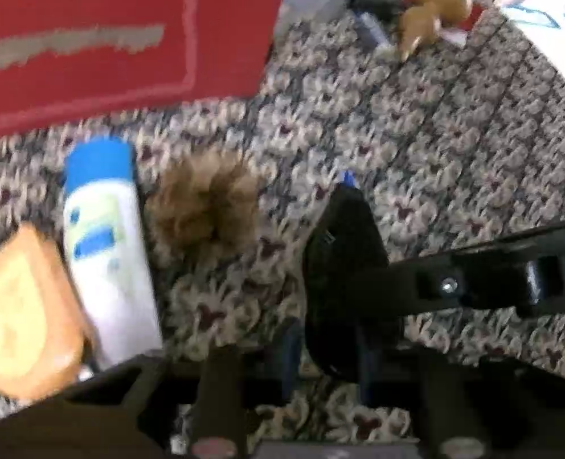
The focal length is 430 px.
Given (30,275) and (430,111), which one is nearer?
(30,275)

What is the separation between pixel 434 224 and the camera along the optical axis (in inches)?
9.75

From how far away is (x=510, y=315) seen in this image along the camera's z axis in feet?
0.730

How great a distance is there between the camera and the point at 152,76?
22.4 cm

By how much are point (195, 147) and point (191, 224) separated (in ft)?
0.252

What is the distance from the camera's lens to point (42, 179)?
0.679ft

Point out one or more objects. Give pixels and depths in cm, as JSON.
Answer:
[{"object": "patterned desk", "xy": [470, 140], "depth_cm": 29.8}]

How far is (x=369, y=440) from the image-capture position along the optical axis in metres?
0.172

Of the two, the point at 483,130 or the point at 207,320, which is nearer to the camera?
the point at 207,320

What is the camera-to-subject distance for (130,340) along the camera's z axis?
159 millimetres

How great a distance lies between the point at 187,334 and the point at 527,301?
0.142 m

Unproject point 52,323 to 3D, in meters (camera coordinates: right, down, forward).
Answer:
(-0.089, 0.035, 0.143)

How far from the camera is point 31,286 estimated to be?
147mm

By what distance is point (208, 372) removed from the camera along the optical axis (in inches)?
3.62

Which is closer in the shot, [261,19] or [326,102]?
[261,19]

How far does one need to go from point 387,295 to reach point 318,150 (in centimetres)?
14.3

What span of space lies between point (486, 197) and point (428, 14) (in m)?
0.181

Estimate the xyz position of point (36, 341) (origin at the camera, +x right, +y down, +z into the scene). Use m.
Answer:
(-0.096, 0.042, 0.140)
